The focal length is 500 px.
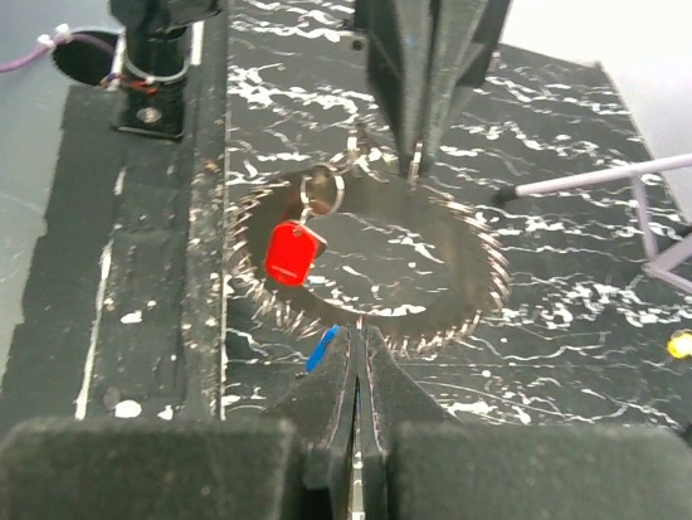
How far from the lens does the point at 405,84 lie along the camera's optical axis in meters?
0.192

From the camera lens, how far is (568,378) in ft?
1.699

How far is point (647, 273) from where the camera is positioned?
0.655 metres

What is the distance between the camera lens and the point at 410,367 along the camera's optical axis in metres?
0.467

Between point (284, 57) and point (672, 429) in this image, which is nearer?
point (672, 429)

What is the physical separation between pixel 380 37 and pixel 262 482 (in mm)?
223

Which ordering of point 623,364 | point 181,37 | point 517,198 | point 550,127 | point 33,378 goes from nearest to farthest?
point 33,378 → point 181,37 → point 623,364 → point 517,198 → point 550,127

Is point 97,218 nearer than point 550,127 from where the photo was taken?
Yes

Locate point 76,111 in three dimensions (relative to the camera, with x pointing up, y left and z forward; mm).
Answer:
(148, 270, 503)

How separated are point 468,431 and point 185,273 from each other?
452 millimetres

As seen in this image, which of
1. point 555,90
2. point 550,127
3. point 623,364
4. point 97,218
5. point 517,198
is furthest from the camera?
point 555,90

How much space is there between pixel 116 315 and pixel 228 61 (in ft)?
1.169

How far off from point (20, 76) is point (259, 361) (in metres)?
0.379

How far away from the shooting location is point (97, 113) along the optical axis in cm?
51.0

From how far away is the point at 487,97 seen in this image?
754mm

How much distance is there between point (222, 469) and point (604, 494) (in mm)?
24

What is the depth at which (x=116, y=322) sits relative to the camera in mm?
407

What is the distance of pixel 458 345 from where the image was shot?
0.497m

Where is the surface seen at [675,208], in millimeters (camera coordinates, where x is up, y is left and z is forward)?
(83, -525, 763)

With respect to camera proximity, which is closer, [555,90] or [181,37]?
[181,37]

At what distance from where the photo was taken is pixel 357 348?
0.124 meters

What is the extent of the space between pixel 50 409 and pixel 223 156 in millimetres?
296

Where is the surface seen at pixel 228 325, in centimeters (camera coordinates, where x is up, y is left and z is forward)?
(-5.7, 10.2, 43.4)
